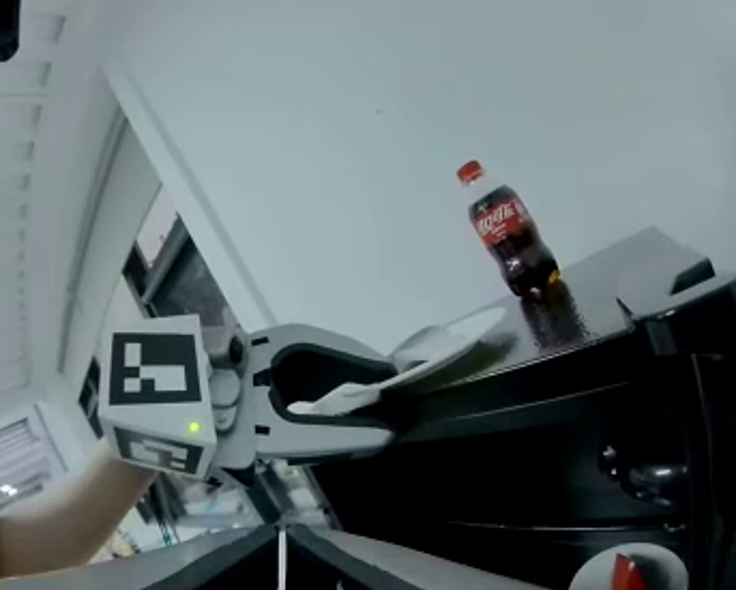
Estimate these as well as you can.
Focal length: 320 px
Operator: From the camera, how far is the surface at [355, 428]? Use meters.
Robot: 0.196 meters
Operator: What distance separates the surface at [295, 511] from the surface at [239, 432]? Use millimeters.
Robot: 1605 millimeters
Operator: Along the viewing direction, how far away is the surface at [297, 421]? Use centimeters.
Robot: 18.9 centimeters
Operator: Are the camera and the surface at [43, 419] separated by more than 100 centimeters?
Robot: Yes
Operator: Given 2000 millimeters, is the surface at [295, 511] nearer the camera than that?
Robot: Yes
